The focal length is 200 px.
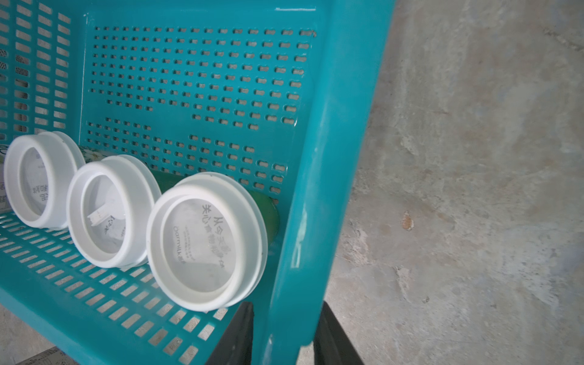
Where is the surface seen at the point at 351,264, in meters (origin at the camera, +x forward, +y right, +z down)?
(0.166, 0.055, 0.055)

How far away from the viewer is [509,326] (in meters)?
0.14

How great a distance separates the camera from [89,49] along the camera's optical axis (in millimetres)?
249

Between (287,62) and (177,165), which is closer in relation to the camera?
(287,62)

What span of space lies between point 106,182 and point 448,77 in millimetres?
245

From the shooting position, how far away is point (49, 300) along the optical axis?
0.14 meters

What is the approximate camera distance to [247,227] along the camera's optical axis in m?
0.11

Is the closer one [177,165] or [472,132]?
[472,132]

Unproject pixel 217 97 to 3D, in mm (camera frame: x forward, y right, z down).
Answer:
(200, -65, -86)

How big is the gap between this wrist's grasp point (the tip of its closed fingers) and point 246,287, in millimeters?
29

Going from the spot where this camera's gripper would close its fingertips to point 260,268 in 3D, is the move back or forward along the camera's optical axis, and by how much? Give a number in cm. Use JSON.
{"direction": "forward", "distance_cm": 2.1}

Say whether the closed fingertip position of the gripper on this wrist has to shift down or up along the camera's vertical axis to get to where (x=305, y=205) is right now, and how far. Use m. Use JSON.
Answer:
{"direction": "up", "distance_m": 0.046}

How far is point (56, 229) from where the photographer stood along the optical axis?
0.17 m

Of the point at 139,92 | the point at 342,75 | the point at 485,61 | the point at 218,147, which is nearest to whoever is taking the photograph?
the point at 342,75

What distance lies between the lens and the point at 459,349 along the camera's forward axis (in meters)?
0.15

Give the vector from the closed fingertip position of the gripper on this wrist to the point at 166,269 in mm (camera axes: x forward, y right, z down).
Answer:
(31, -73, -6)

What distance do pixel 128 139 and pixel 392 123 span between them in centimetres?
27.8

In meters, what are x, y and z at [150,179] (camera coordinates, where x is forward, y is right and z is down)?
(0.145, -0.094, -0.008)

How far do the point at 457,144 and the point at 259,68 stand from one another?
164 millimetres

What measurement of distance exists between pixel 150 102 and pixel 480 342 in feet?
1.16

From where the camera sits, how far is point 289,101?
17.4 cm

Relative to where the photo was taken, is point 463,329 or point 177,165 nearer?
point 463,329

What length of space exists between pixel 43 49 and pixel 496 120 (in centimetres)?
43.6

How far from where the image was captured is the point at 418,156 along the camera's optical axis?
147 mm

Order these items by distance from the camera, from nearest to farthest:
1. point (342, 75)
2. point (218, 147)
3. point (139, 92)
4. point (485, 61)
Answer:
point (342, 75) < point (485, 61) < point (218, 147) < point (139, 92)

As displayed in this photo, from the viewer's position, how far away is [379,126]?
0.504 feet
